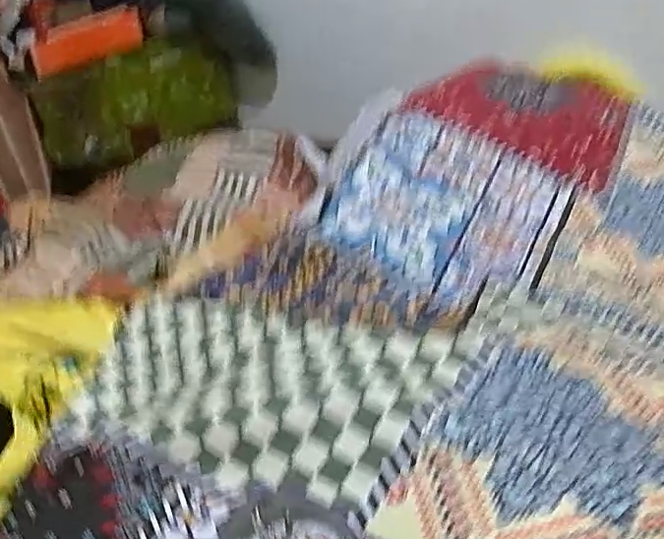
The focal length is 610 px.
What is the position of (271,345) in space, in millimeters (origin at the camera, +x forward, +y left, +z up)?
(369, 37, -46)

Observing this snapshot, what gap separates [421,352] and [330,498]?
0.100 metres

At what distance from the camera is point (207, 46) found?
1627mm

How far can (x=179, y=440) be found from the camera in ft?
0.971

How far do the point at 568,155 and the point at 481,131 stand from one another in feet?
0.315

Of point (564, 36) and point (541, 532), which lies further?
point (564, 36)

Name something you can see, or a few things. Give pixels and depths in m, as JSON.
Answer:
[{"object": "patchwork bedspread", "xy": [562, 455], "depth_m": 0.262}]

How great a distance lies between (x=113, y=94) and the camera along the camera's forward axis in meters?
1.433

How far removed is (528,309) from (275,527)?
29.0 centimetres

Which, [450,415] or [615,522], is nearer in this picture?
[615,522]

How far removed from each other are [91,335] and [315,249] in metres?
0.212

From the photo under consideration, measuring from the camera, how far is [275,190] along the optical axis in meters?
1.007

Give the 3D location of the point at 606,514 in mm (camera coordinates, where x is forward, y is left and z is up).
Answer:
(233, -124, -101)

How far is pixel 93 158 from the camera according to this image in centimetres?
161.4

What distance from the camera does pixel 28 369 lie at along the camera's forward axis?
469mm

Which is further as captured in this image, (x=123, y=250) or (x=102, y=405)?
(x=123, y=250)

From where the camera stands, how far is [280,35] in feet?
5.409

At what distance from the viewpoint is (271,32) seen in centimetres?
166.0
